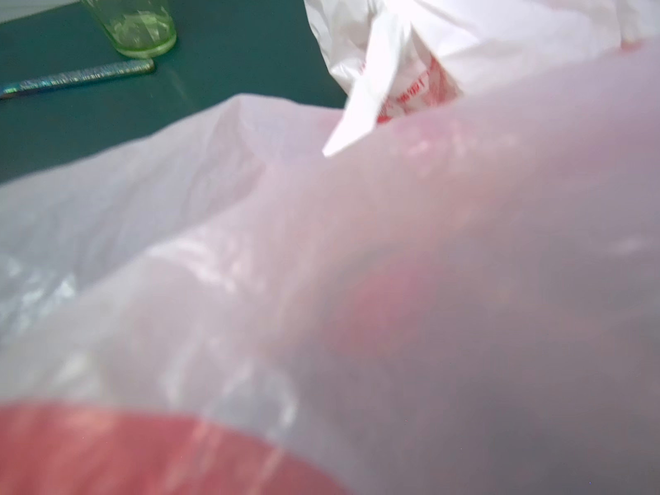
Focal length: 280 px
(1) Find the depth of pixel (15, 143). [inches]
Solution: Around 8.5 inches
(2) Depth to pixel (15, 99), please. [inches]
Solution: Around 9.2 inches
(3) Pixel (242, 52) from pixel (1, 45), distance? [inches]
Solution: Around 8.7 inches
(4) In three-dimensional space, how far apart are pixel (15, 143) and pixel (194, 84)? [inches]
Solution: Around 5.7 inches
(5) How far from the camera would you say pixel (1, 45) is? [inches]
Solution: Around 10.1 inches
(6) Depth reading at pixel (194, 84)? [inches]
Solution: Around 10.3 inches
